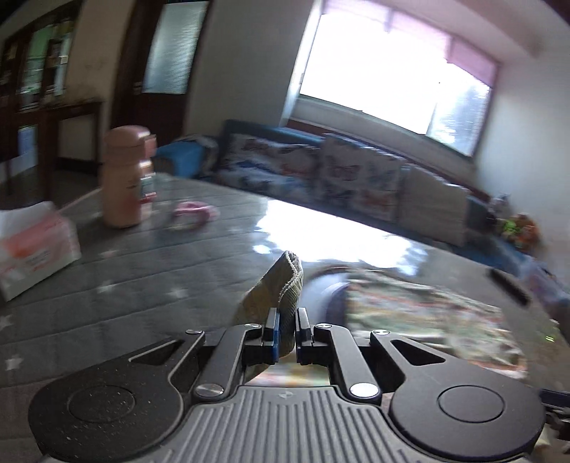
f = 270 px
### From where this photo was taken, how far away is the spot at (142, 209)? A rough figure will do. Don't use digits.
thirty-nine centimetres

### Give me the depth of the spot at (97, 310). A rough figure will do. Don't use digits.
twenty-three centimetres

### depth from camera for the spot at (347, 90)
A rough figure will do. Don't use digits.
two hundred thirty-four centimetres

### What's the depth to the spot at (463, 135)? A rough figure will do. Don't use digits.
two hundred thirty-three centimetres

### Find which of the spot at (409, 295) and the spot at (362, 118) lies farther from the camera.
the spot at (362, 118)

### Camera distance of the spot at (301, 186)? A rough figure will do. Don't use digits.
one hundred seventy-one centimetres

